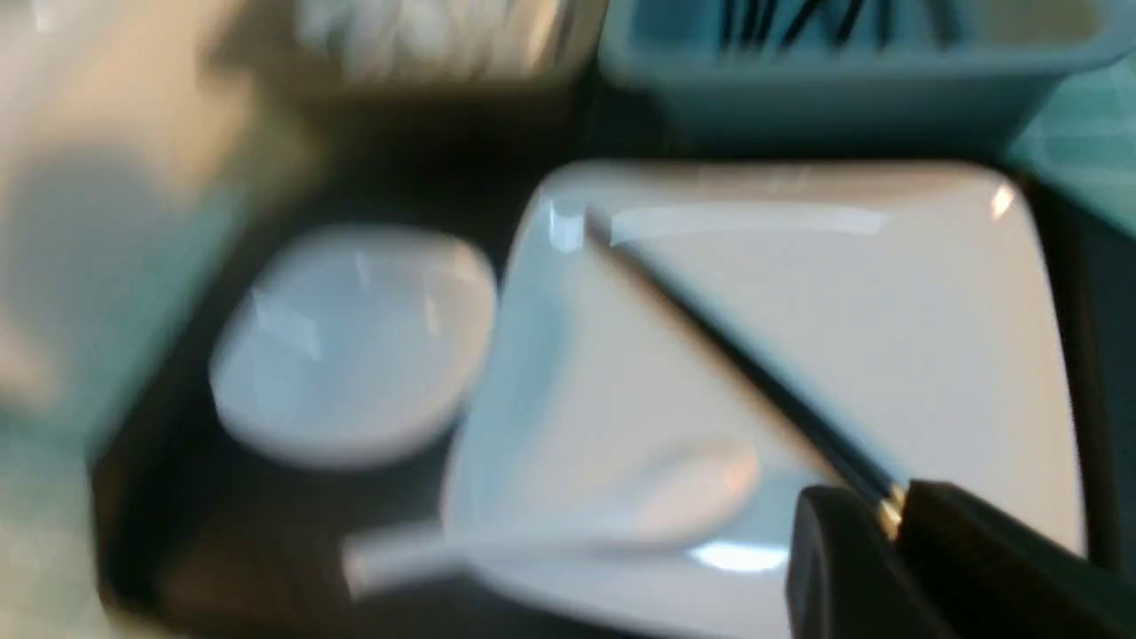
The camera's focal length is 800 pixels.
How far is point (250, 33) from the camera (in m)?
0.334
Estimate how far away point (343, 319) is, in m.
0.299
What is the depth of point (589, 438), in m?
0.291
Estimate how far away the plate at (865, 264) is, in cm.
29.3
